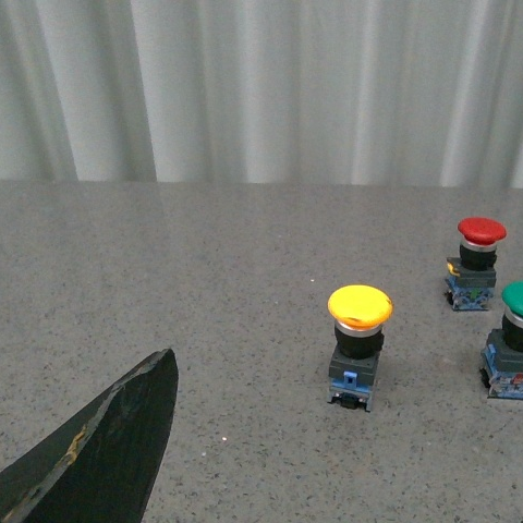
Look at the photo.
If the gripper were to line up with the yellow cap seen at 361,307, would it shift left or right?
right
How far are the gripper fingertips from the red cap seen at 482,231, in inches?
around 11.4 in
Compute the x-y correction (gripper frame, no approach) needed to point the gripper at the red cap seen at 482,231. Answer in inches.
5.2 in to the right, 3.2 in down
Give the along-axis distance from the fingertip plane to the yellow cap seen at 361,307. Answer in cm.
around 13.6 cm
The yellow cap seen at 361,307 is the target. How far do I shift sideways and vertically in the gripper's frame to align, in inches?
0.9 in to the right, 3.2 in down
